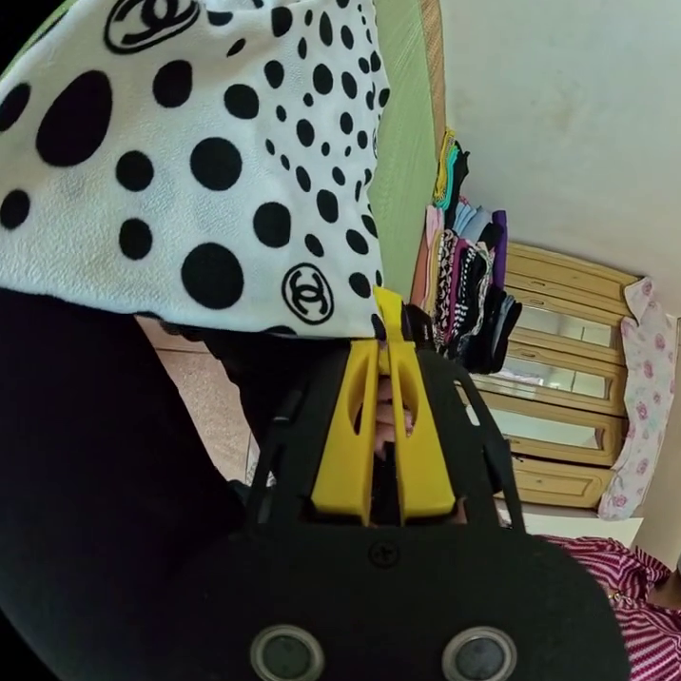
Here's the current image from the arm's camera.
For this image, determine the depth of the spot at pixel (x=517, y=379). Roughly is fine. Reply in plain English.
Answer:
The spot at pixel (x=517, y=379) appears at a camera distance of 1.9 m.
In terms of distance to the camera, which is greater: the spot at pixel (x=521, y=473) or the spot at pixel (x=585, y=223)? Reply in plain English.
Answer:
When the spot at pixel (x=521, y=473) and the spot at pixel (x=585, y=223) are compared by camera distance, the farther is the spot at pixel (x=521, y=473).
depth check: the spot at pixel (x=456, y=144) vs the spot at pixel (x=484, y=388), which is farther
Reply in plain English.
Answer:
Out of the spot at pixel (x=456, y=144) and the spot at pixel (x=484, y=388), the one further from the camera is the spot at pixel (x=484, y=388).
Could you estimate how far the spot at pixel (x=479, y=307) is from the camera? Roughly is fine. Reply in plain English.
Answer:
The distance from the camera to the spot at pixel (x=479, y=307) is 0.9 m.
